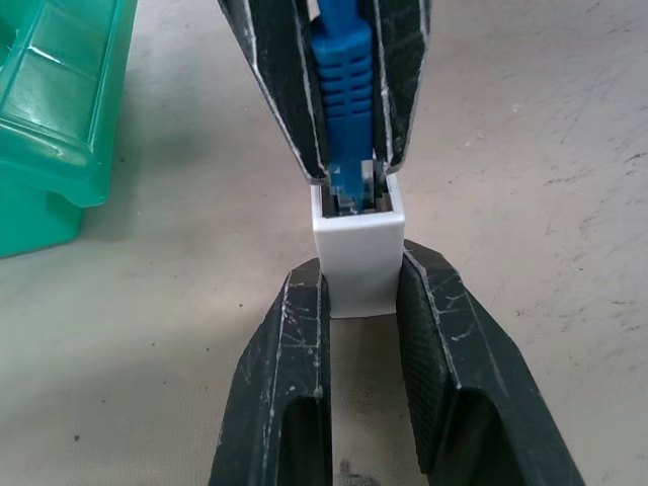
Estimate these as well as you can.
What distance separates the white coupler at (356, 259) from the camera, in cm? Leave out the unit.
7.9

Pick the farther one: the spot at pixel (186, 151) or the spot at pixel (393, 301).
spot at pixel (186, 151)

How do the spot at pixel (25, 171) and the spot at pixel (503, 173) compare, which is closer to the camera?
spot at pixel (25, 171)

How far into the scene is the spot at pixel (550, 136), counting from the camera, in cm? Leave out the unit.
11.5

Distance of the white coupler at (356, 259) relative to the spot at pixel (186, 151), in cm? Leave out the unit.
8.4

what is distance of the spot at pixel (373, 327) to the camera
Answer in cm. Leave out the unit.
9.3

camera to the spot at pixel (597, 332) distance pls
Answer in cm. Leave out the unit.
8.4

